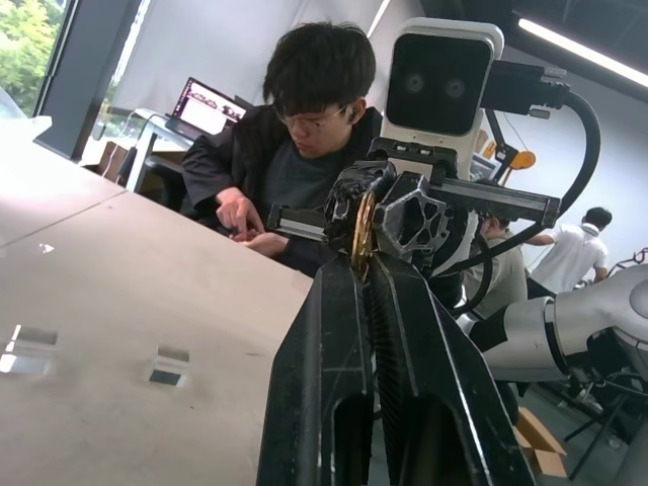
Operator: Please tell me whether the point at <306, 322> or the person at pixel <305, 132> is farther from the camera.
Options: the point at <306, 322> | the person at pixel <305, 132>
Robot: the person at pixel <305, 132>
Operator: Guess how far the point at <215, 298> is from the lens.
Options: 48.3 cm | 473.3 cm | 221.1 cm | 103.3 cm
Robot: 48.3 cm
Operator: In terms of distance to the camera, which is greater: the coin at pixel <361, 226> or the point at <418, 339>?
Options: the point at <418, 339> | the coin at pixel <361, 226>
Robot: the coin at pixel <361, 226>
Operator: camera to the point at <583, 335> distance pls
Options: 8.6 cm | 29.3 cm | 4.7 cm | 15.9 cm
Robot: 29.3 cm
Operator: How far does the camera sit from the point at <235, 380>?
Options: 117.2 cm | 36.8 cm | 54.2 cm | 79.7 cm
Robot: 36.8 cm
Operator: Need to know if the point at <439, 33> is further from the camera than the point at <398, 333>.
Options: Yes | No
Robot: Yes
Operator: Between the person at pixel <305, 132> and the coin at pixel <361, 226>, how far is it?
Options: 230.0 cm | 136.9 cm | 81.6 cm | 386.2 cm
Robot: 81.6 cm
